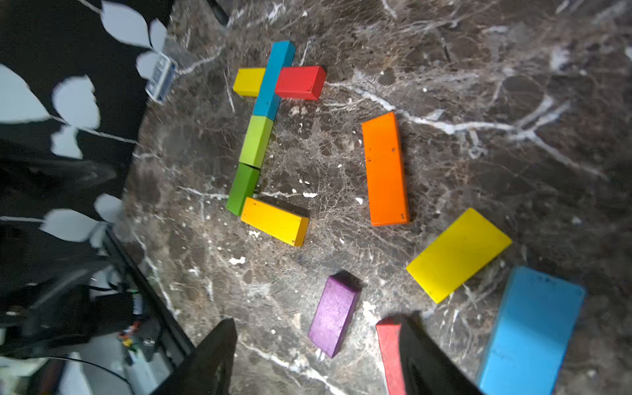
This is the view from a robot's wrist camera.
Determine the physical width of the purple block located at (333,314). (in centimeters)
I'd put it at 3.1 centimeters.
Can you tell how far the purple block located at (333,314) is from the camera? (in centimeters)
It's 19.5 centimeters away.
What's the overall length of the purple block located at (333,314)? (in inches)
It measures roughly 2.3 inches.
